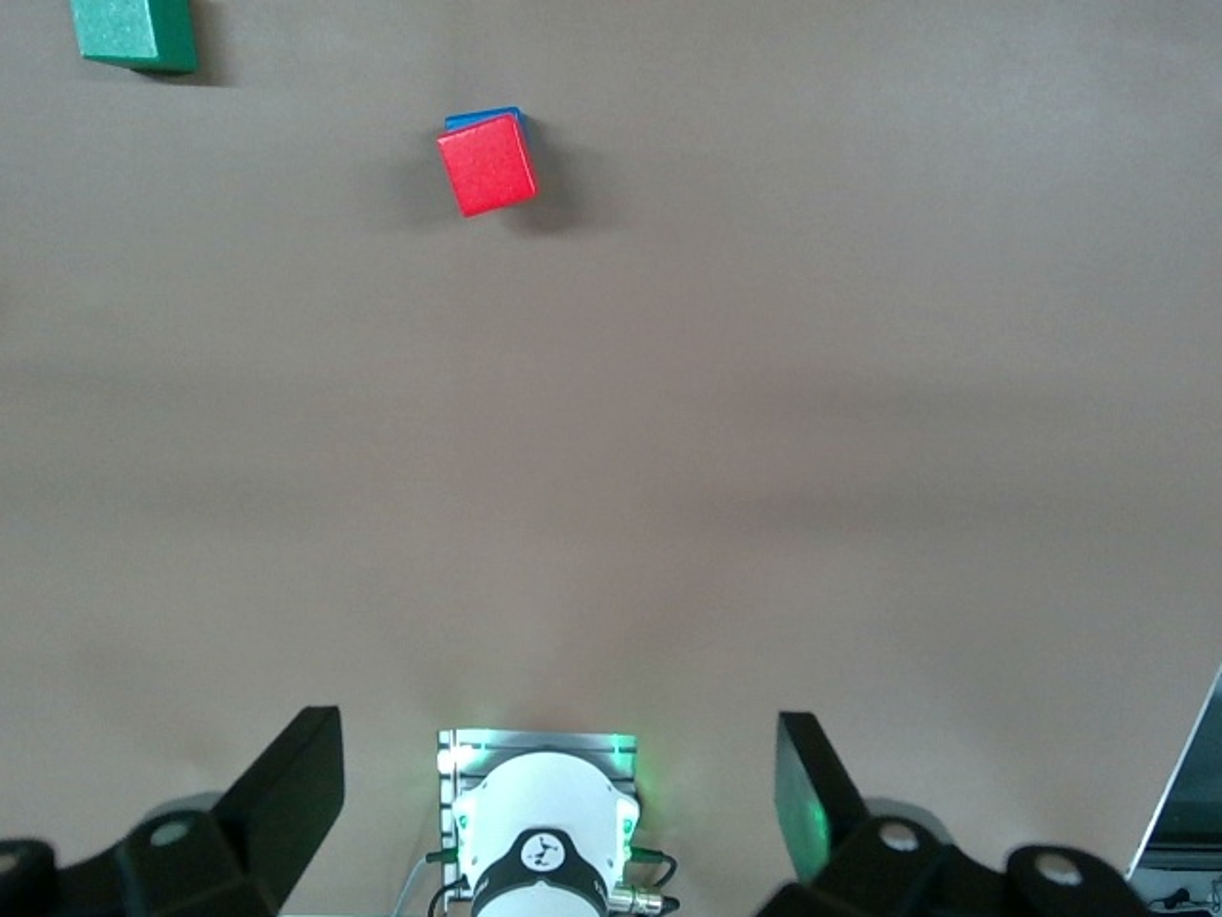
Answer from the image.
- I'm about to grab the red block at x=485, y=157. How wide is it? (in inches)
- About 2 in across.
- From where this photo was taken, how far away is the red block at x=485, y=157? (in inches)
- The camera is 18 in from the red block at x=485, y=157.
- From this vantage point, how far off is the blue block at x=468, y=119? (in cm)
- It's about 49 cm away.
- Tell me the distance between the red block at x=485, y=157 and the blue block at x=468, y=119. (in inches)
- roughly 2 in
